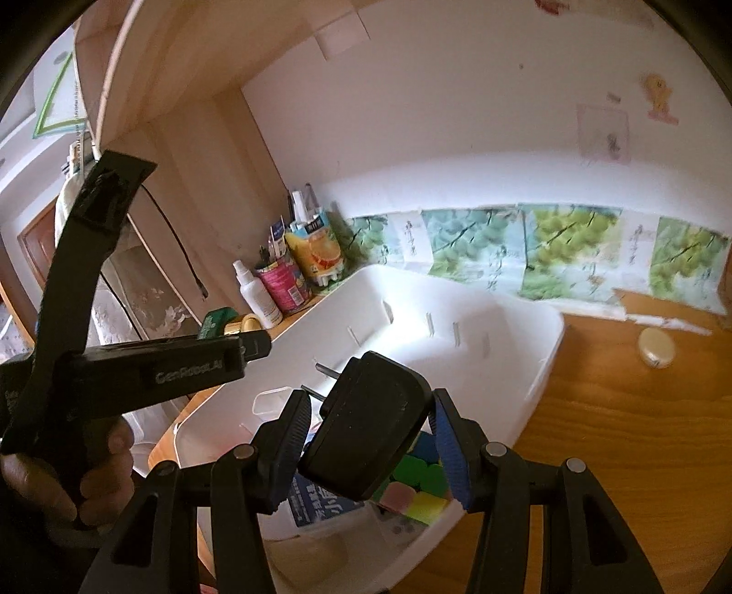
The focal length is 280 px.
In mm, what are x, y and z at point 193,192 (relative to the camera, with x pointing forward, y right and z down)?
(360, -291, -215)

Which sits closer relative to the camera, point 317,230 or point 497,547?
point 497,547

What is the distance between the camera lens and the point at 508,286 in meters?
0.36

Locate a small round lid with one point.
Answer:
(657, 347)

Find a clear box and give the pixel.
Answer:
(270, 402)

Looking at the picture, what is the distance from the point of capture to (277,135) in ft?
1.40

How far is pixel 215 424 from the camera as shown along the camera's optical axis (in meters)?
0.26

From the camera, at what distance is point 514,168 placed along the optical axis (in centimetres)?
29.1

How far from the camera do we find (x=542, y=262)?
36.0 centimetres

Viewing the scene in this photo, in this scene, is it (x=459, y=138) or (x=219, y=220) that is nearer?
(x=459, y=138)

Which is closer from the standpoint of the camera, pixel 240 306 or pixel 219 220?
pixel 219 220

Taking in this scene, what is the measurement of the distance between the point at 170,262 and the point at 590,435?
1.873 ft

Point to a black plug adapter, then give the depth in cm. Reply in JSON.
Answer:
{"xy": [366, 430], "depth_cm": 9.6}

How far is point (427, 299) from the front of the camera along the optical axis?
0.31 m

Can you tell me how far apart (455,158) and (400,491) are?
0.38 metres

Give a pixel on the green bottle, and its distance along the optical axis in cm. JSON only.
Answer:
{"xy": [224, 322], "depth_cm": 18.0}

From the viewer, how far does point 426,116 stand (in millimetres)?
299

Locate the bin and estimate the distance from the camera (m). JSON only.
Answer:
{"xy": [458, 320], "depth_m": 0.298}

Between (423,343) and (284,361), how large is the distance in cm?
16.4

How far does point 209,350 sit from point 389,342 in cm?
27.3

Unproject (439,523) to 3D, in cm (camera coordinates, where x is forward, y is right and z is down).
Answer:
(11.6, 3.6, 10.4)

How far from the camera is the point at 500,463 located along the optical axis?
6.7 centimetres
